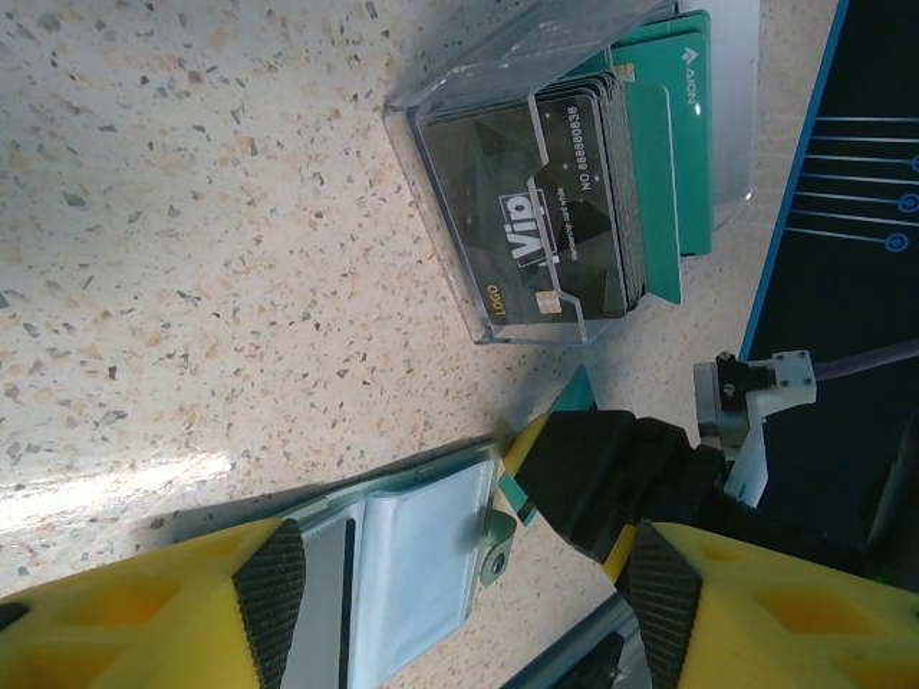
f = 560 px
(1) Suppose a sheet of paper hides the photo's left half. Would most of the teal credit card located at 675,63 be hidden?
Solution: no
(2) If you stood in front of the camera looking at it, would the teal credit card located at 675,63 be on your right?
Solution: no
